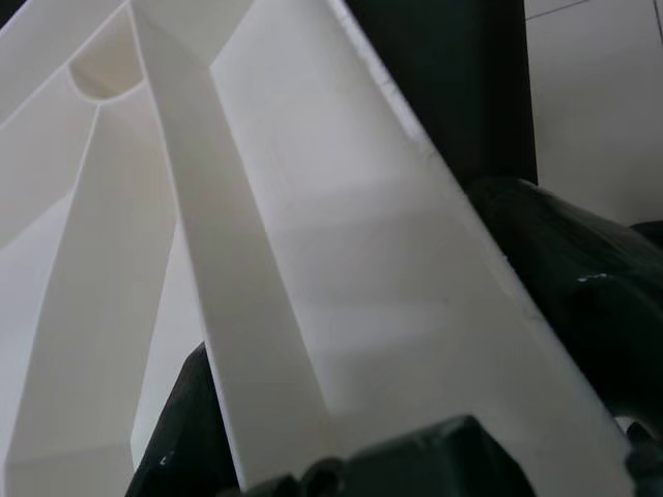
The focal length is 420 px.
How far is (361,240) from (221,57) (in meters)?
0.090

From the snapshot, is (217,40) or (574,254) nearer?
(574,254)

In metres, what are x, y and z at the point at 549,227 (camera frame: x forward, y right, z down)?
(0.067, 0.034, -0.003)

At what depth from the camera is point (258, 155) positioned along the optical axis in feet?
0.444

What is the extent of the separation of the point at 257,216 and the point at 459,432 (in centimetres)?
8.9

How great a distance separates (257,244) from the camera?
0.380ft

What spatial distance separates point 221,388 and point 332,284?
0.178ft

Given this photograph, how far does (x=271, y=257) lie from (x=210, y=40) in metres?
0.084

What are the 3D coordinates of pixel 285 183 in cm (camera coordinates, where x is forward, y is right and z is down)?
(12.9, -1.5, -1.9)

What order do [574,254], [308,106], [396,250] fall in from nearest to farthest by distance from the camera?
[574,254] < [396,250] < [308,106]

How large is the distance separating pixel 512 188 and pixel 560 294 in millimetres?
20

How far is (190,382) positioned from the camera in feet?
0.222

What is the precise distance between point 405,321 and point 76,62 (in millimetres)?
140

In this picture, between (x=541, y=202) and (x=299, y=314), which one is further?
(x=299, y=314)

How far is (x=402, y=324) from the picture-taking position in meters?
0.107

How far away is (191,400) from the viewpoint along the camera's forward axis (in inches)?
2.57

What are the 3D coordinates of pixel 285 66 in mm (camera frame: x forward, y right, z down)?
(144, -17, -62)

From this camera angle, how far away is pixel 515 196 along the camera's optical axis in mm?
69

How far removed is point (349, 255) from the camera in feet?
0.377

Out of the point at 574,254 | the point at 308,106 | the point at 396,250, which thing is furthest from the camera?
the point at 308,106

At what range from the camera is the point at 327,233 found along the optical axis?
4.66 inches

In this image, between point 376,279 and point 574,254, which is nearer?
point 574,254

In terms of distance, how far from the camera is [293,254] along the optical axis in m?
0.119
